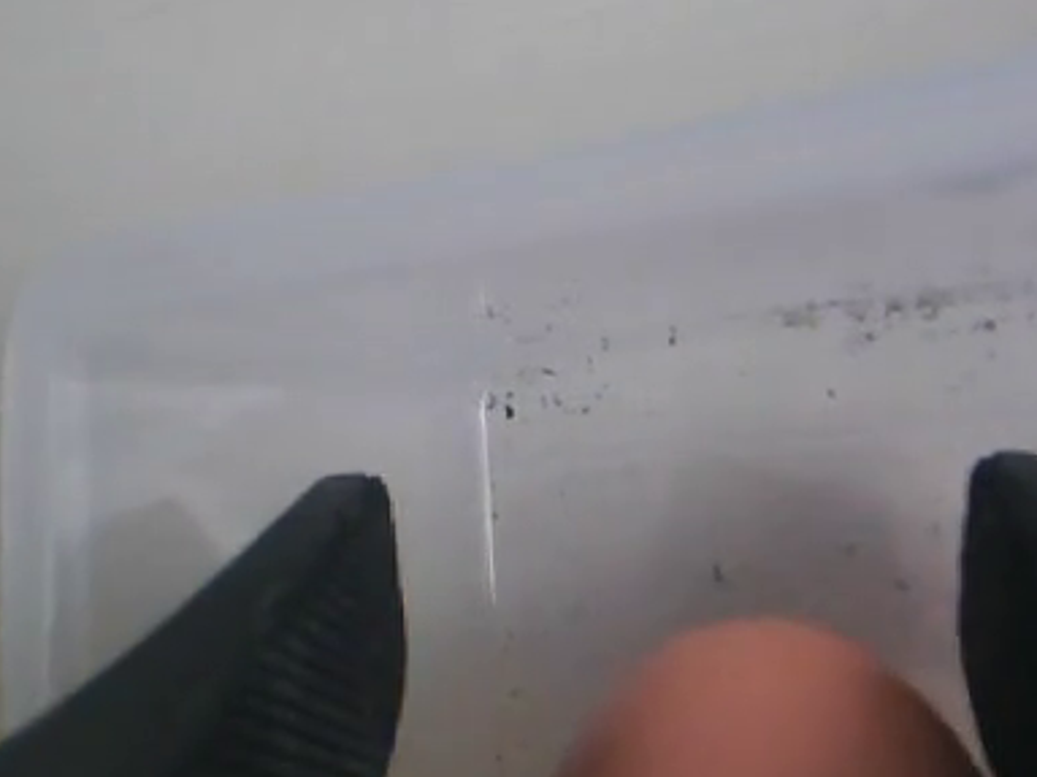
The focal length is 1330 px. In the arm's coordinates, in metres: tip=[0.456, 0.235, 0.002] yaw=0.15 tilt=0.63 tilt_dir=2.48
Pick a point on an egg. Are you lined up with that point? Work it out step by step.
Egg: at (764, 764)
Going straight down, the gripper lands at: (781, 530)
Error right in the picture ≈ 0.015 m
Error up in the picture ≈ -0.008 m
Picture right, in the arm's axes = (cos(yaw), sin(yaw)) = (cos(0.15), sin(0.15)) = (0.989, 0.149)
Picture up, in the arm's axes = (-sin(yaw), cos(yaw)) = (-0.149, 0.989)
Move = error right × picture right + error up × picture up = 0.015 × (0.989, 0.149) + (-0.008) × (-0.149, 0.989) = (0.016, -0.006) m
Target = tip + move = (0.456, 0.235) + (0.016, -0.006) = (0.472, 0.229) m
Length of the move = √(0.016² + (-0.006)²) = 0.017 m
Lined up (within 0.02 m)? 0.017 < 0.02, so yes
